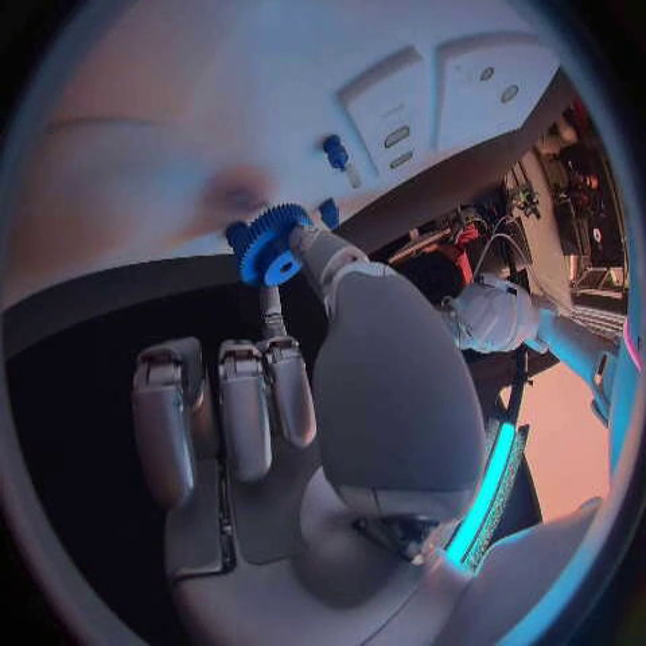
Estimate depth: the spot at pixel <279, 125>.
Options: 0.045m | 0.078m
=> 0.078m
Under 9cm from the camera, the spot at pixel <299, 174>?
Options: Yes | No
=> No
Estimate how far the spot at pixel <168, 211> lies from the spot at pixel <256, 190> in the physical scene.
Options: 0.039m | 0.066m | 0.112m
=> 0.066m
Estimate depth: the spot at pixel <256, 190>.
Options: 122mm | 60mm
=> 122mm
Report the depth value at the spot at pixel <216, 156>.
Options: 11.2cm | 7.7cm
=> 7.7cm
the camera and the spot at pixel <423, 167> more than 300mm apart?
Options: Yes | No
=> No
